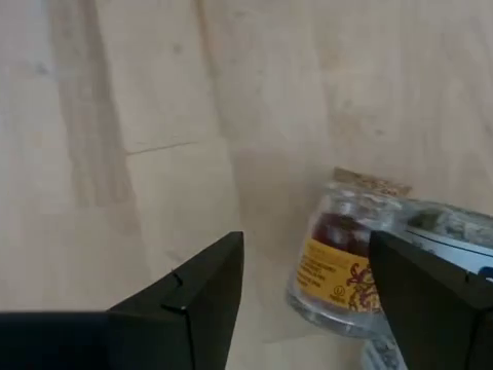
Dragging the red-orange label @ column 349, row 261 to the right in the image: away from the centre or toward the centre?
away from the centre
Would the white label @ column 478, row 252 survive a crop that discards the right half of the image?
no
